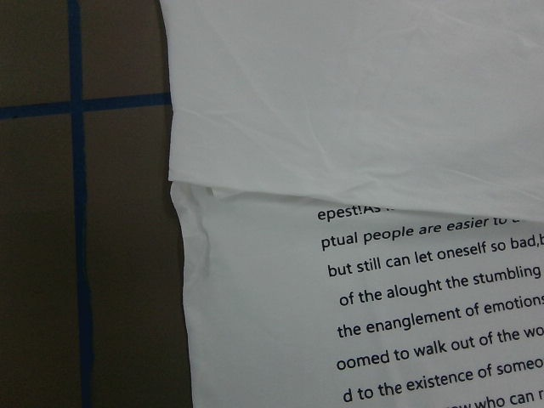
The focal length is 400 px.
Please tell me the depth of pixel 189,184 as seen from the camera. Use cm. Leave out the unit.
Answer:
30.1
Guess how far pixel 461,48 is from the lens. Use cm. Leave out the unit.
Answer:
33.5
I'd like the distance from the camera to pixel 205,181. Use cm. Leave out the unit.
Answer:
30.1
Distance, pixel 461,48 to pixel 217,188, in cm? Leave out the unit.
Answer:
23.8
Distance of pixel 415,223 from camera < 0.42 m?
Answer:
yes
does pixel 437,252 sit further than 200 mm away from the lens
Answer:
yes
